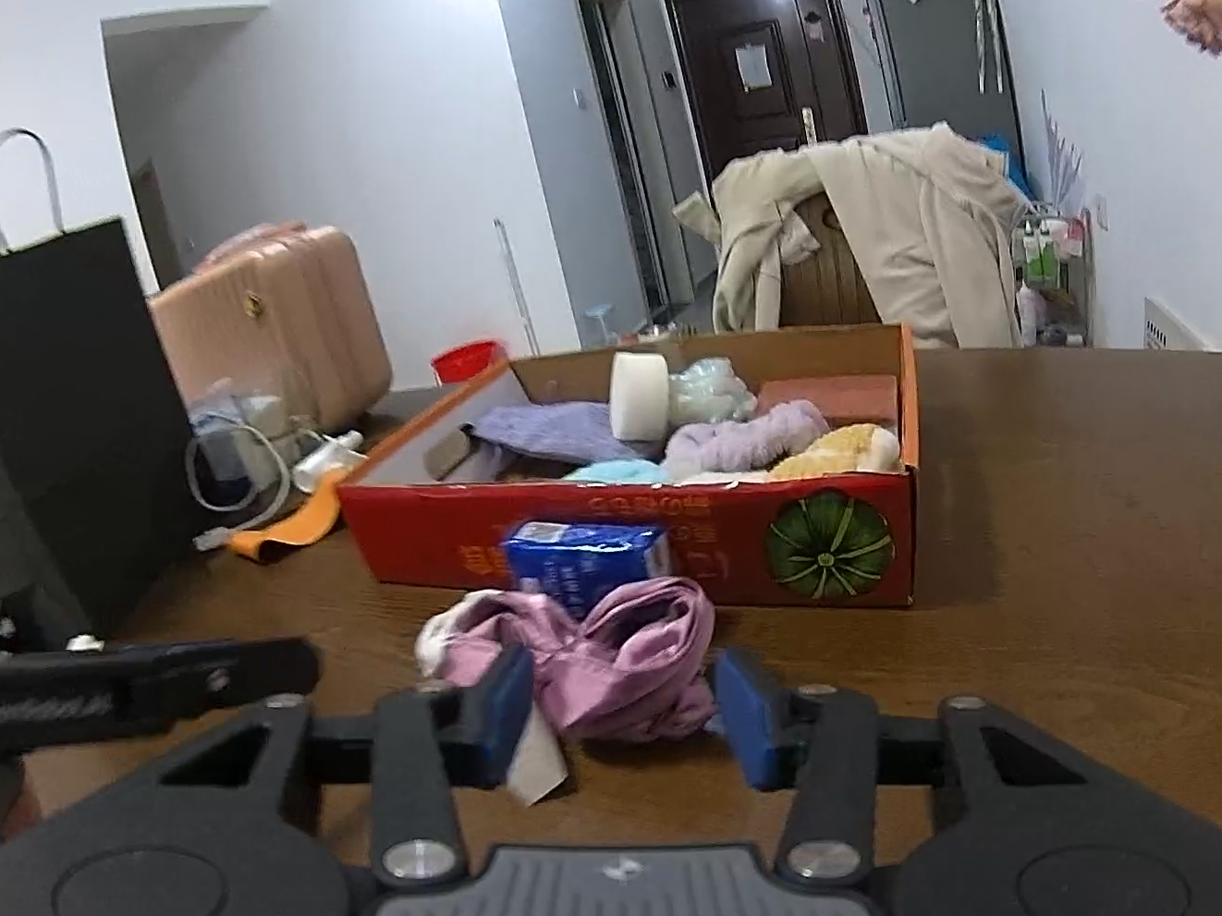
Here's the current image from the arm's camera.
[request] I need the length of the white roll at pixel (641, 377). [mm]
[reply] Around 60 millimetres long.
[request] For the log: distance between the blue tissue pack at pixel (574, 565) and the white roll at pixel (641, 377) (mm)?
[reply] Approximately 188 millimetres.
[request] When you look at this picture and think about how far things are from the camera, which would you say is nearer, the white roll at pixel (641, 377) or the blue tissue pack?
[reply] The nearer one is the blue tissue pack.
